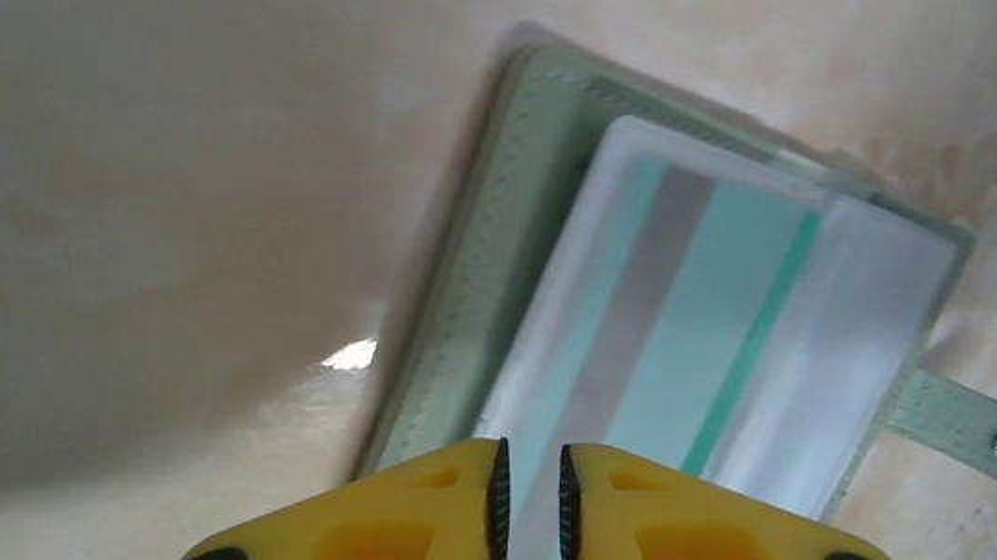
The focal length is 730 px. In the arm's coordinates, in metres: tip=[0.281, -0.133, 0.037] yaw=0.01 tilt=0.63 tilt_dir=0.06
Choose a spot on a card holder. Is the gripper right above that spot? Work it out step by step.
Card holder: at (484, 223)
Going straight down, the gripper lands at: (443, 379)
Gap right in the image ≈ 0.007 m
Gap up in the image ≈ 0.024 m
Image right, in the arm's axes = (cos(yaw), sin(yaw)) = (cos(0.01), sin(0.01)) = (1.000, 0.010)
Image up, in the arm's axes = (-sin(yaw), cos(yaw)) = (-0.010, 1.000)
Move = gap right * image right + gap up * image up = 0.007 * (1.000, 0.010) + 0.024 * (-0.010, 1.000) = (0.007, 0.024) m
Goal = tip + move = (0.281, -0.133) + (0.007, 0.024) = (0.288, -0.109) m
Distance to move = sqrt(0.007^2 + 0.024^2) = 0.025 m
Lined up (within 0.02 m)? 0.025 >= 0.02, so no
